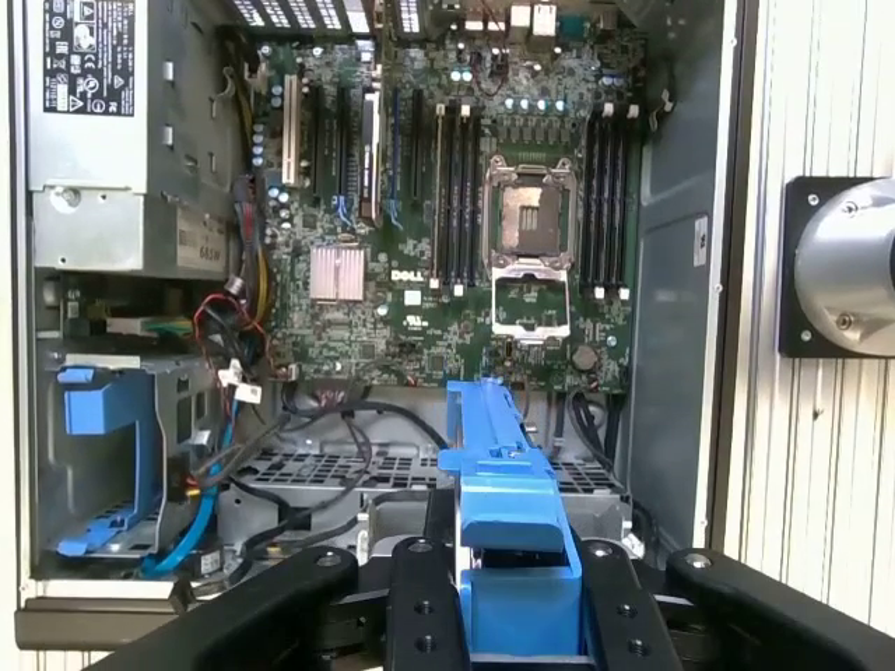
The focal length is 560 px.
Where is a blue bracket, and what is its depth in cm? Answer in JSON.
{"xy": [523, 608], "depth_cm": 9.8}
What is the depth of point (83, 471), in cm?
36.6
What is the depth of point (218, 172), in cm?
41.4
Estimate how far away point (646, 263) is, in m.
0.46
